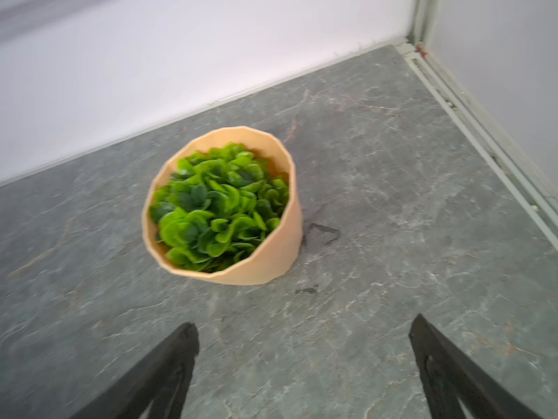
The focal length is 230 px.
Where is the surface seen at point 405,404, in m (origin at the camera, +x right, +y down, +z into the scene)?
(0.116, 0.166, 0.207)

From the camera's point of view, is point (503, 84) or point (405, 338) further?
point (503, 84)

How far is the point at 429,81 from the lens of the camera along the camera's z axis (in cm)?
34.8

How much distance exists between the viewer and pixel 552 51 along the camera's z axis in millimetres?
222

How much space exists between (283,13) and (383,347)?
0.463 m

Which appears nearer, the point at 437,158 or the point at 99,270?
the point at 437,158

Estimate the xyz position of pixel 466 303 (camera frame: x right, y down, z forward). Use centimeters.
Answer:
(19.1, 9.0, 22.2)

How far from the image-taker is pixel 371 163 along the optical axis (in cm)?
31.4

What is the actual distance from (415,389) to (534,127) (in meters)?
0.331

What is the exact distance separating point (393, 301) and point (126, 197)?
0.419 meters

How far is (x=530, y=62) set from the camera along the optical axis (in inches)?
9.73

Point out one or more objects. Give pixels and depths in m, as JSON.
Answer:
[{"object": "potted green plant", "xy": [220, 206], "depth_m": 0.202}]

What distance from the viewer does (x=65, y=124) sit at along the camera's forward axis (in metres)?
0.470

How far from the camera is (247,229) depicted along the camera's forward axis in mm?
202

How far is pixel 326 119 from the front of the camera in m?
0.369

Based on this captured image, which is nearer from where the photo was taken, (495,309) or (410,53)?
(495,309)

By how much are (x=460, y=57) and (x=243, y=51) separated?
1.202 feet

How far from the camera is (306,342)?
9.85 inches
